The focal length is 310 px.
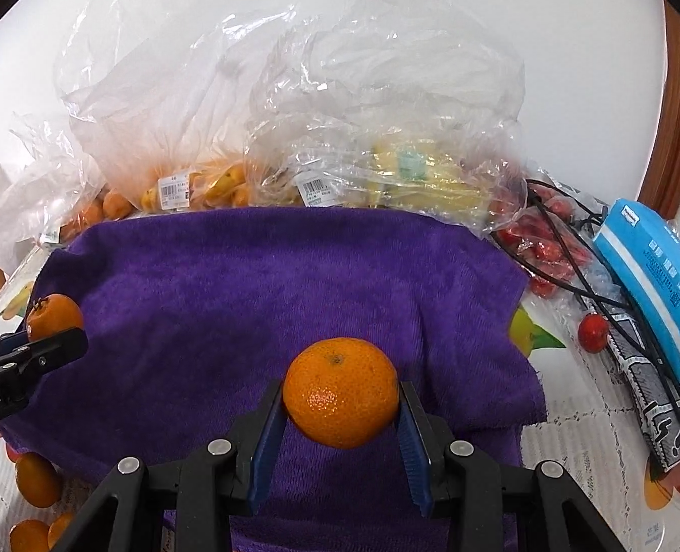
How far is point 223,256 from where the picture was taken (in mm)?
239

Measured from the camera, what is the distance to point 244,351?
0.171 meters

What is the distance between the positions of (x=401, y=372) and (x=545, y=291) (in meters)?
0.139

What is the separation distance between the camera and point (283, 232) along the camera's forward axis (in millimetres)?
233

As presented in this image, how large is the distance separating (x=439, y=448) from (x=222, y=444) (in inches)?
2.31

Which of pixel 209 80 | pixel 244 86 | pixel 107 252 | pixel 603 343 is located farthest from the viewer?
pixel 107 252

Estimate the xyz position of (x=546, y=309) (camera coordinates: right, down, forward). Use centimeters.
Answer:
(15.4, 2.1, 19.4)

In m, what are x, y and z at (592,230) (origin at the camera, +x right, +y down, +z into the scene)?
(0.252, -0.054, 0.234)

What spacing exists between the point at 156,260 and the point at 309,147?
0.526 feet

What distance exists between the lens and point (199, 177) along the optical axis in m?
0.281

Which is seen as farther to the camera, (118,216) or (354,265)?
(118,216)

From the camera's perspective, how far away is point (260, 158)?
0.240m

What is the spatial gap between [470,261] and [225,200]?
0.744ft

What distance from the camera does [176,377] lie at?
0.156 meters

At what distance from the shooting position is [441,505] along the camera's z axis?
0.181 ft

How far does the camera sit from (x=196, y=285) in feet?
0.705

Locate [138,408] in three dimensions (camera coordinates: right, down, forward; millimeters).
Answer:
(-116, 72, 138)

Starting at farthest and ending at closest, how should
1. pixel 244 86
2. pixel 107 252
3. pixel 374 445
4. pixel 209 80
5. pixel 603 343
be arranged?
1. pixel 107 252
2. pixel 244 86
3. pixel 209 80
4. pixel 603 343
5. pixel 374 445

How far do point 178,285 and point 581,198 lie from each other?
1.366 ft

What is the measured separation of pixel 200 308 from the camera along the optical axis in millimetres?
198

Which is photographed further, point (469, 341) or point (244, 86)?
point (244, 86)

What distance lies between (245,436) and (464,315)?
0.121 m

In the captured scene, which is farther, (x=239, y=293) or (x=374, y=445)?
(x=239, y=293)
